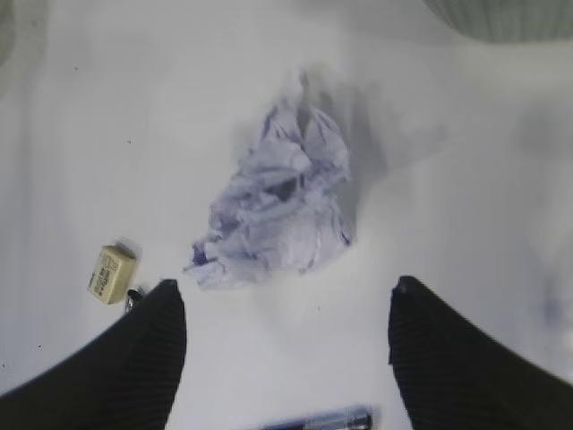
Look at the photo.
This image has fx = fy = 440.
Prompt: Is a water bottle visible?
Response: No

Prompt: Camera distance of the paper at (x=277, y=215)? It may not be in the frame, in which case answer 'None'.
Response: 20.4 cm

